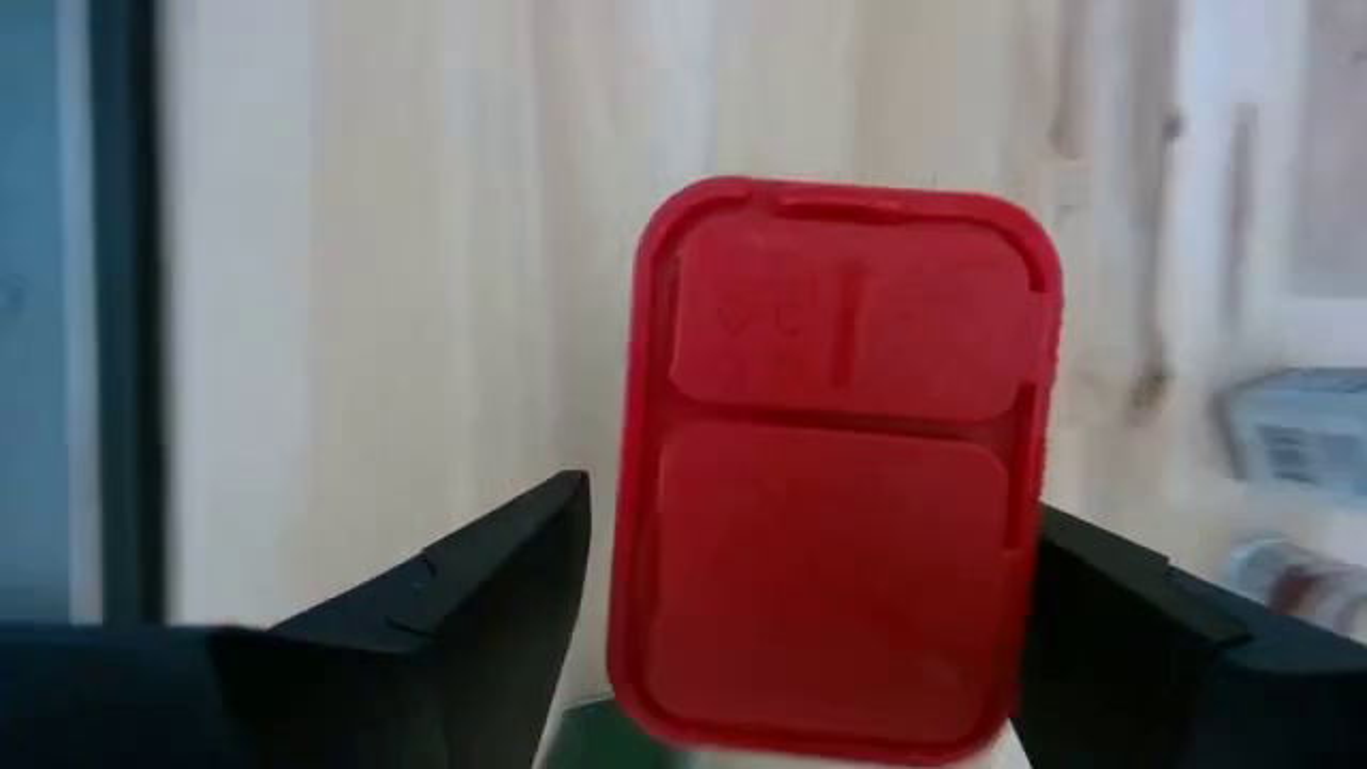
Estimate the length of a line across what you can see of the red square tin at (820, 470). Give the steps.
Real size ≈ 4.8 cm
Opposite edges: (622, 456), (1041, 487)
Size in the image = sqrt((1041 - 622)^2 + (487 - 456)^2) = 420 px
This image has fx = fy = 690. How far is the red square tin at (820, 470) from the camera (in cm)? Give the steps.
Distance from the camera = focal length * real size / size in the image = 690 * 4.8 / 420 = 7.9 cm
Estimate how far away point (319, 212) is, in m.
0.304
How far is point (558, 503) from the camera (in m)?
0.092
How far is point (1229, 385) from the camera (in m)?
0.297
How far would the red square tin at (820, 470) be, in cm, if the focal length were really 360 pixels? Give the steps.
Distance from the camera = focal length * real size / size in the image = 360 * 4.8 / 420 = 4.1 cm
